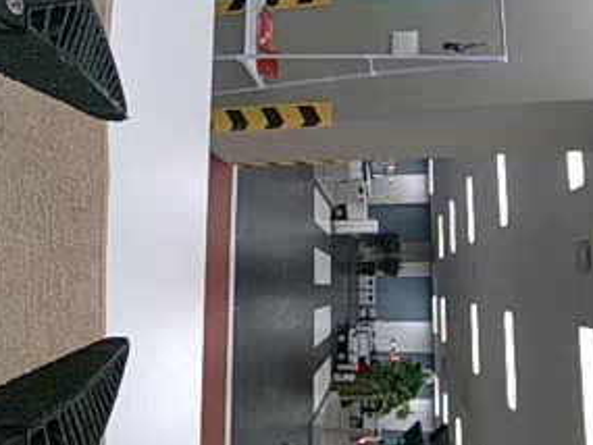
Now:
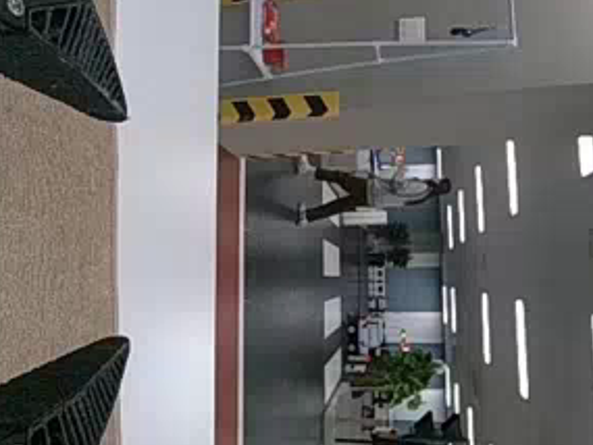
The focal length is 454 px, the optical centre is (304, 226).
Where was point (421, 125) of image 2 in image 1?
[413, 137]
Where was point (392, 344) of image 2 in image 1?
[381, 353]
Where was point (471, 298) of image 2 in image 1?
[460, 308]
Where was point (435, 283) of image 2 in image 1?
[426, 293]
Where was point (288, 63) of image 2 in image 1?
[281, 73]
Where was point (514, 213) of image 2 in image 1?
[504, 224]
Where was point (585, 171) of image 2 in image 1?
[574, 185]
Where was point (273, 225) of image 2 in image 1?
[265, 233]
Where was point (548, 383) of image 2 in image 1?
[536, 393]
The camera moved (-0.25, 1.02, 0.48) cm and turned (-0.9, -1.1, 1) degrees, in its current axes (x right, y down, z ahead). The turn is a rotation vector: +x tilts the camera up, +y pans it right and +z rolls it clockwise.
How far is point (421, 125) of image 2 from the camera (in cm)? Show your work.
Same point in image 1: (413, 137)
Lens distortion: small
Without the rotation = (413, 137) rotated by (0.9, 1.1, -1) degrees = (421, 127)
Shift in y = 127 - 125 = 2 px, too small to triangulate
Depth: about 247.9 cm
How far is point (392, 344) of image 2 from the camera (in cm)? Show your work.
Same point in image 1: (381, 353)
Lens distortion: small
Without the rotation = (381, 353) rotated by (0.9, 1.1, -1) degrees = (392, 344)
Shift in x = 392 - 392 = 0 px, too small to triangulate
Depth: about 983.8 cm
